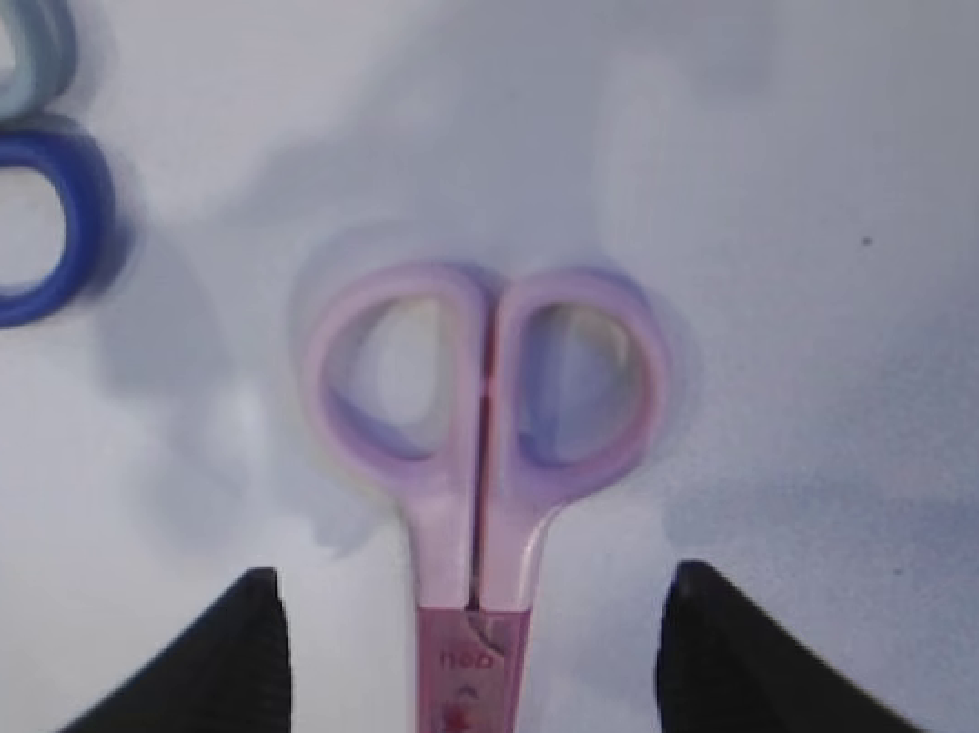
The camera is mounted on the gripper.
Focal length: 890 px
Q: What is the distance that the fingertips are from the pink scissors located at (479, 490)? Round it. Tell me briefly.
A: About 2 centimeters.
